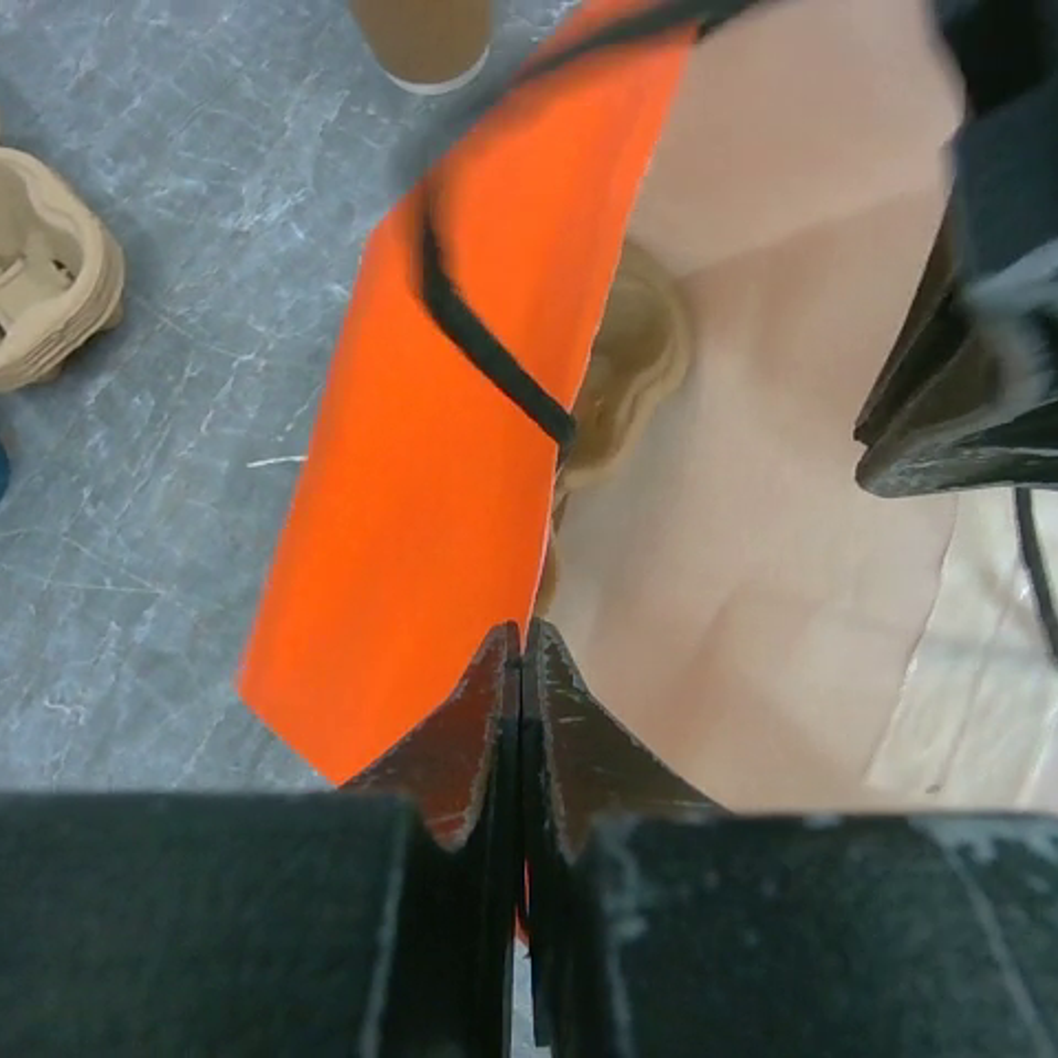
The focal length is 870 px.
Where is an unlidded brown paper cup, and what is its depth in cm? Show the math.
Position in the image: (428, 45)
Edge pixels: (371, 47), (488, 47)
Span in pixels = 488 - 371 = 117 px
Real span: about 6.2 cm
Distance from the camera = focal length * real span / span in pixels = 870 * 6.2 / 117 = 46.1 cm
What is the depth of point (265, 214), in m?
0.46
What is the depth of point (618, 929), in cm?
3.2
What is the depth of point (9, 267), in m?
0.44
